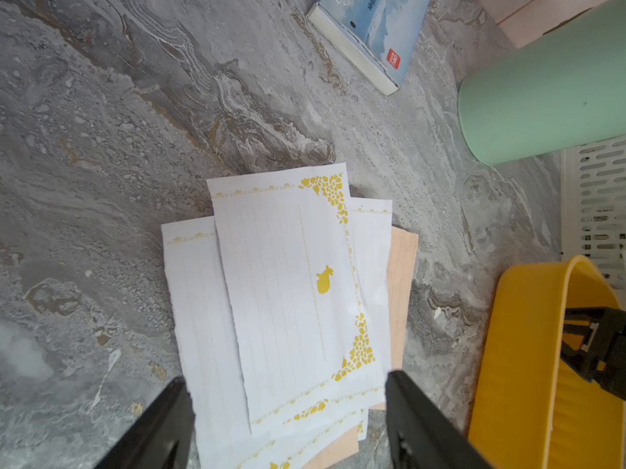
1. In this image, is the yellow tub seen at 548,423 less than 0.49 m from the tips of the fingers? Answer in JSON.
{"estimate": true}
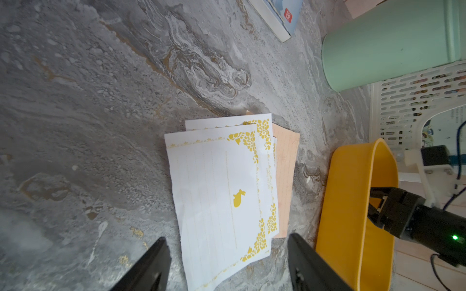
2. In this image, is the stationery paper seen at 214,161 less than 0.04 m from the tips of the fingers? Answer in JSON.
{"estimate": false}
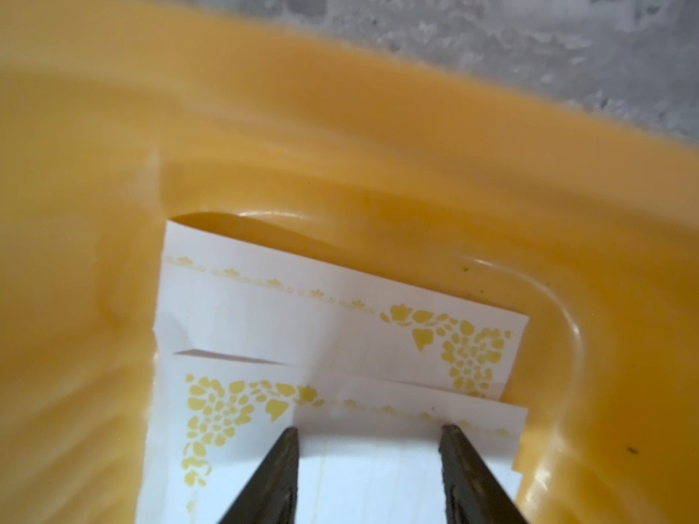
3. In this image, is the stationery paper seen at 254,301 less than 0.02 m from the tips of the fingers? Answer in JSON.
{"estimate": false}
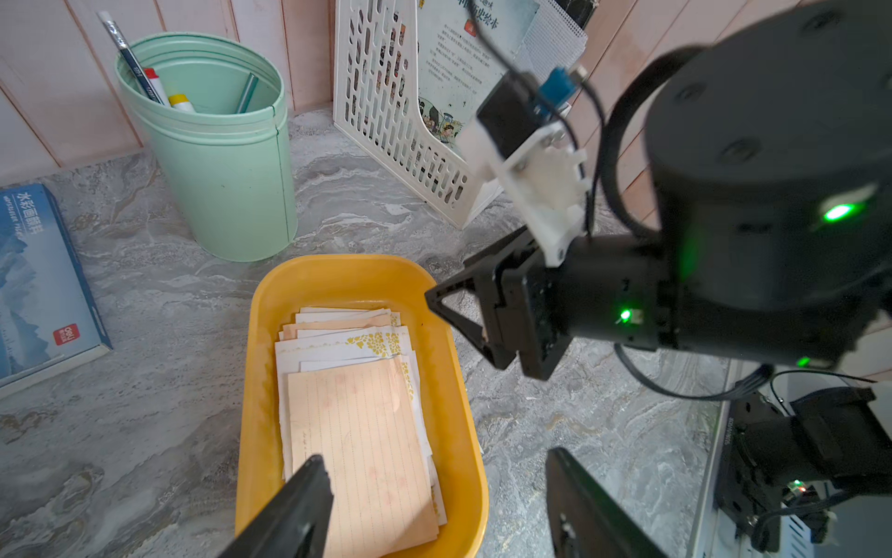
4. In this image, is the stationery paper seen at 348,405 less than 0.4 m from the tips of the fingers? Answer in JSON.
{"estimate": true}
